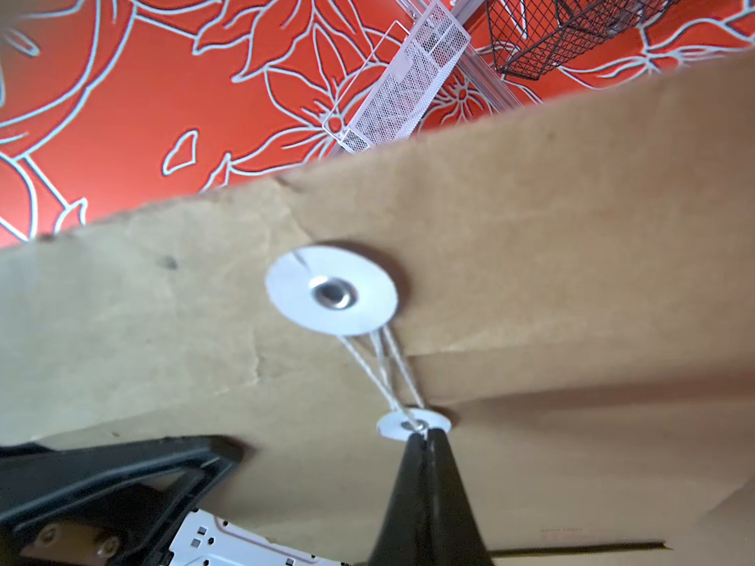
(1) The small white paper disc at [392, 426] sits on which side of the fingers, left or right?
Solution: Left.
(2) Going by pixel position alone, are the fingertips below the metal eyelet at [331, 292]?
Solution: Yes.
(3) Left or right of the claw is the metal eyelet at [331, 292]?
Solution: Left.
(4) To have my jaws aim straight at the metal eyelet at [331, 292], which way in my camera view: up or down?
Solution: Up.
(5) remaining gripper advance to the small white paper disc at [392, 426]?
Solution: 0.7 in.
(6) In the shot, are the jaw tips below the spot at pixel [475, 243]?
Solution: Yes.
